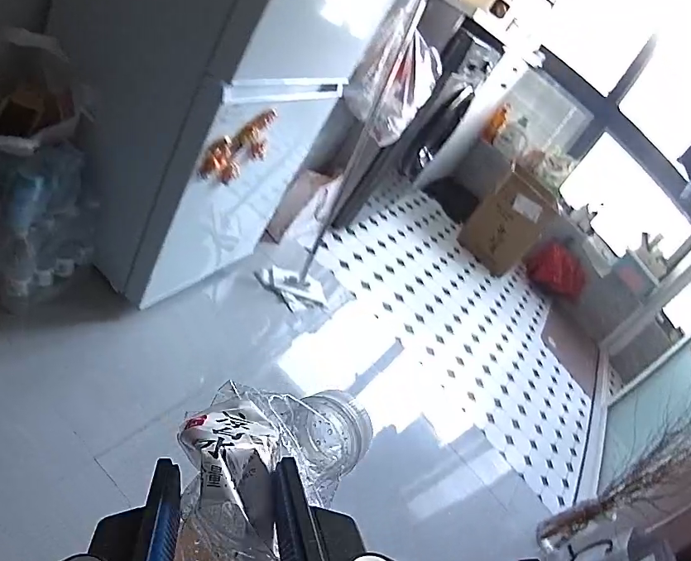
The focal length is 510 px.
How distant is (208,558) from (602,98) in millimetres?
2961

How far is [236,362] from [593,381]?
1968 millimetres

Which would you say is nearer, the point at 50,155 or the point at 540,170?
the point at 50,155

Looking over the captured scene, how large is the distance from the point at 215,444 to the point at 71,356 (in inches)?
37.06

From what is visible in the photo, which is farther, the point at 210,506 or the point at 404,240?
the point at 404,240

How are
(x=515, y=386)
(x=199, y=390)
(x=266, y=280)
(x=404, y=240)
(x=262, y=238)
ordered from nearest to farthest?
(x=199, y=390) < (x=266, y=280) < (x=262, y=238) < (x=515, y=386) < (x=404, y=240)

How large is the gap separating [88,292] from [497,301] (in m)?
1.737

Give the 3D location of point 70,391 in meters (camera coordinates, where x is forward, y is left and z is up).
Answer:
(0.862, 0.526, -0.210)

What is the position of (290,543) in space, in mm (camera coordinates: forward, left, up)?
(88, 9, -50)

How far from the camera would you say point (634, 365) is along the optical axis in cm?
264.0

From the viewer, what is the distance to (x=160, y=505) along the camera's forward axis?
0.296 ft

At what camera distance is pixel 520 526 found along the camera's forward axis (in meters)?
1.329

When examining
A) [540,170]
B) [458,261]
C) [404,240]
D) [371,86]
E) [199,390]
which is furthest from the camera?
[540,170]

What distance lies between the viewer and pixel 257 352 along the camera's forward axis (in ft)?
4.006

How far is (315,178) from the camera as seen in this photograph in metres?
1.485

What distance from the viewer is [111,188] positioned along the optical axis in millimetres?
968

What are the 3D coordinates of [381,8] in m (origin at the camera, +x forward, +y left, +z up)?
(1.007, -0.110, 0.594)

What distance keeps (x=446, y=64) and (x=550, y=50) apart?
1.479 metres

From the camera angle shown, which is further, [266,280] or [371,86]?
[266,280]

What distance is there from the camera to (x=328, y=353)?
1.361 metres

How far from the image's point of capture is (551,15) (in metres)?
2.382

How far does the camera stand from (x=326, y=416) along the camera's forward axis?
0.182 meters

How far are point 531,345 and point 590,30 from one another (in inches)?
68.80
